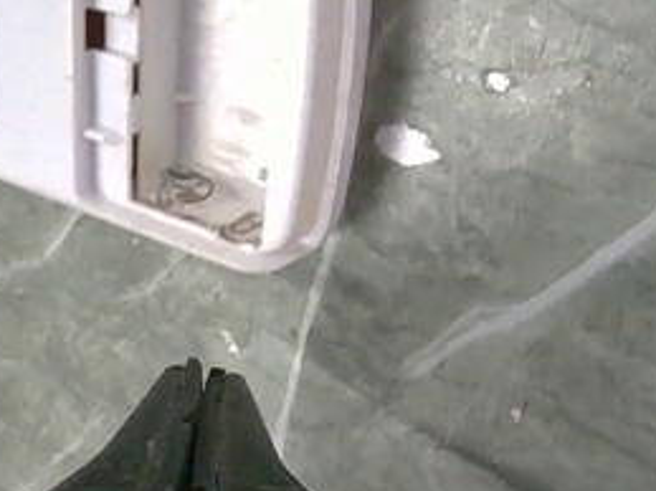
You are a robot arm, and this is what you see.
**How far is the point at (115, 148) from where the picture was taken (centimeters)? Leave out the unit.**
14.3

**how far away is the point at (616, 320) from the camera in this shot
Measure in centimeters. Leave out the unit.**
13.4

**The point at (434, 77): less than 30 centimeters from camera?**
yes

**I want to know how far the point at (434, 77) is from the point at (183, 223). Measure in centimeters. Leave out the unit.**
3.7

**Work out how far the point at (510, 221) is from the camera's viewpoint. Measure in centimeters. Leave out the unit.**
13.7

**What depth does the camera see the point at (576, 355) at (centimeters)? Leave out the unit.**
13.9

